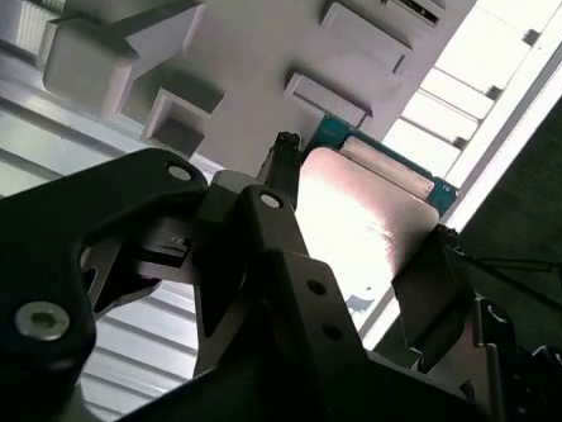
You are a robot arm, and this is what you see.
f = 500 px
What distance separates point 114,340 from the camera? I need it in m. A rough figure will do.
0.47 m
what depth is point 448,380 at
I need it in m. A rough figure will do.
0.10 m
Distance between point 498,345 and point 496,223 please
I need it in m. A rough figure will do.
1.30 m
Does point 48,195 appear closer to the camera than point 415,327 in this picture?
Yes
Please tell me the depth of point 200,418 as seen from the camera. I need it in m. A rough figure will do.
0.06 m
